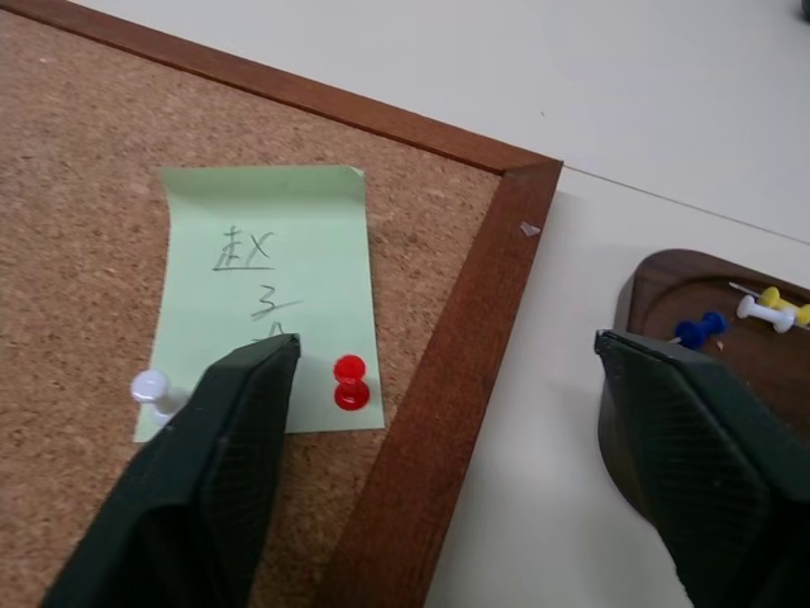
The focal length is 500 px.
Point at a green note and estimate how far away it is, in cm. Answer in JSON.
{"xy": [268, 246], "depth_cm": 13.3}
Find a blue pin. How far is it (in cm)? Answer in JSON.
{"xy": [692, 335], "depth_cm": 12.6}
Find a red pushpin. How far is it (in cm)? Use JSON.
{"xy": [352, 393], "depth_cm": 10.6}
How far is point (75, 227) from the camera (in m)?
0.13
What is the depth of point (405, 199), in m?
0.15
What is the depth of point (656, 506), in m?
0.08
